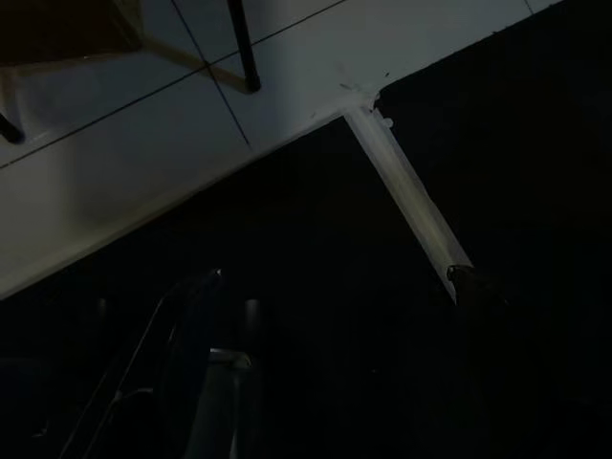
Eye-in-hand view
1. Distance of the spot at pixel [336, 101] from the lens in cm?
70.9 centimeters
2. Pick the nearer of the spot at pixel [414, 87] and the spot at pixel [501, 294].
The spot at pixel [501, 294]
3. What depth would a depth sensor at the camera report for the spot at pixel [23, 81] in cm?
69.0 centimeters
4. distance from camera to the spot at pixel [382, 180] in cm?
70.0 centimeters
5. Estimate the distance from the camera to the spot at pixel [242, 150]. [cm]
69.9 centimeters
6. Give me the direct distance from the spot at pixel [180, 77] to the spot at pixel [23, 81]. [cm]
28.1 centimeters
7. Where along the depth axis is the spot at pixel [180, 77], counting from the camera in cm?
70.3 centimeters
